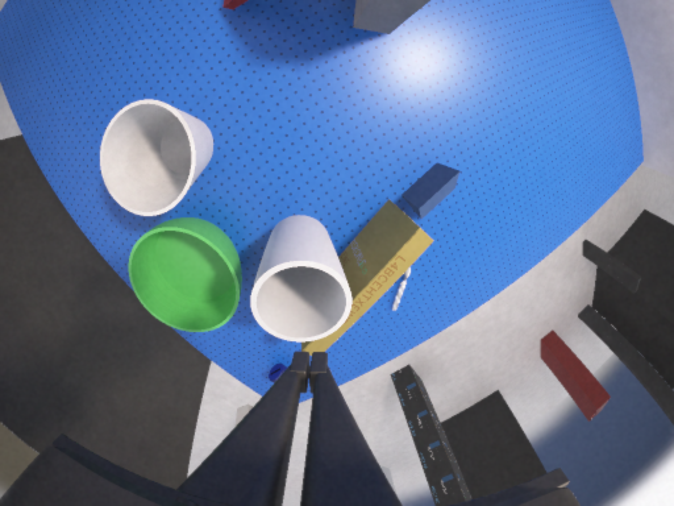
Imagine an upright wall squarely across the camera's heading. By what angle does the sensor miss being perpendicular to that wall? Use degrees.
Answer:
roughly 28°
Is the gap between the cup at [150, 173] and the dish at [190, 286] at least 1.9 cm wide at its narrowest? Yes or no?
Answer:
yes
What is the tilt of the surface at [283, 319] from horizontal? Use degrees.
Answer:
roughly 88°
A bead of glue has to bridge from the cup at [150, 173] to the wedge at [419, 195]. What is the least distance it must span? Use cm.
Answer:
roughly 18.5 cm
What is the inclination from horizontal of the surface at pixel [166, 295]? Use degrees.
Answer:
roughly 77°
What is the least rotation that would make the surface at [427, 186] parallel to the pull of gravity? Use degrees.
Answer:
roughly 0°
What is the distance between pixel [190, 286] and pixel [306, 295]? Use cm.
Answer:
roughly 14.7 cm
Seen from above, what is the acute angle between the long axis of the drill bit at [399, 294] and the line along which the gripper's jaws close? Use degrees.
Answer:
roughly 80°
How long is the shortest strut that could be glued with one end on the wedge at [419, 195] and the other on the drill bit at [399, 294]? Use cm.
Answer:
roughly 3.6 cm
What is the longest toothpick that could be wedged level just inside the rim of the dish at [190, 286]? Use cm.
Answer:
roughly 11.5 cm
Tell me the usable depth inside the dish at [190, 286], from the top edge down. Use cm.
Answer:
roughly 4.6 cm
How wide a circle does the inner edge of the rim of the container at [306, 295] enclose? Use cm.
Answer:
roughly 6.5 cm
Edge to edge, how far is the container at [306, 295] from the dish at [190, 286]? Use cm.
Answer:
roughly 2.5 cm
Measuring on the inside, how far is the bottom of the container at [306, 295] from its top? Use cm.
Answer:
roughly 9.9 cm
